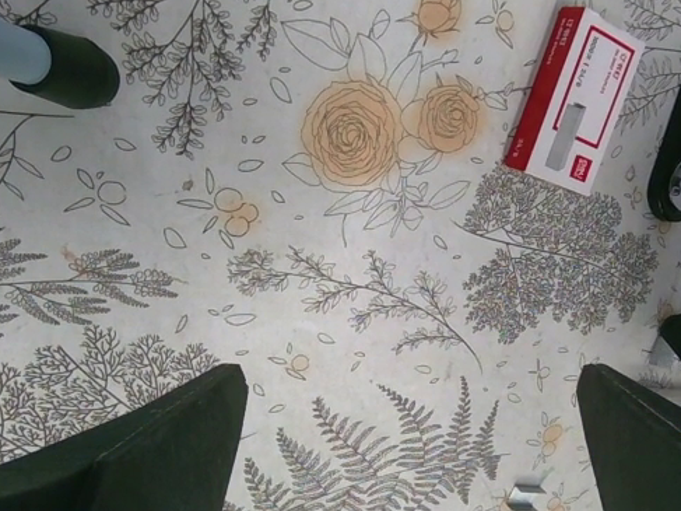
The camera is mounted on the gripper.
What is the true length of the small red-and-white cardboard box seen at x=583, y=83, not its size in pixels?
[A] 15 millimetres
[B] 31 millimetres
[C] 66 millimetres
C
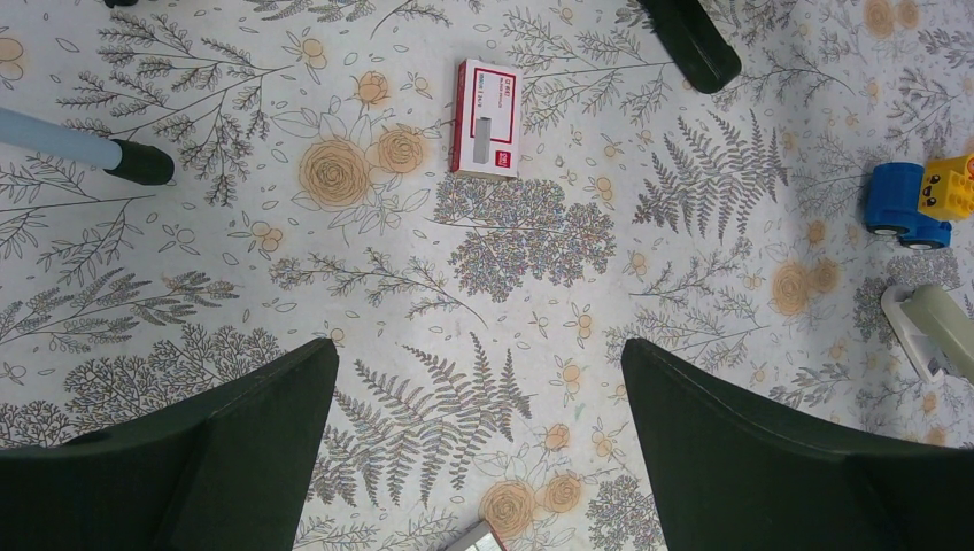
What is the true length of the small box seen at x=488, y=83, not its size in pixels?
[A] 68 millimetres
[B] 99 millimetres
A
